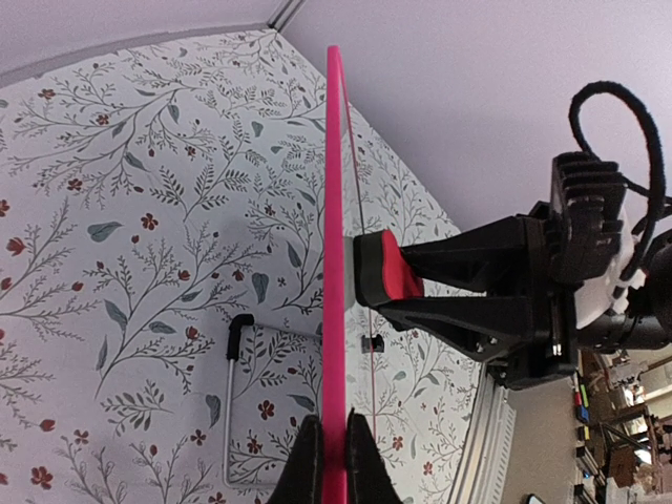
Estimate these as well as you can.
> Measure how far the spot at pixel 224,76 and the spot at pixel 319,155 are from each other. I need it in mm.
Around 187 mm
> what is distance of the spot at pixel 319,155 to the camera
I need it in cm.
Around 51.7 cm
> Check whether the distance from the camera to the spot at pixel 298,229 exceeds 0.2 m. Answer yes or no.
Yes
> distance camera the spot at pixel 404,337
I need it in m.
Around 0.448 m
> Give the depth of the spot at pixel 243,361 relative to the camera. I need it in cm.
Around 30.0 cm
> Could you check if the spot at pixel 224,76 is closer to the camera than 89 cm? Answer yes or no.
Yes
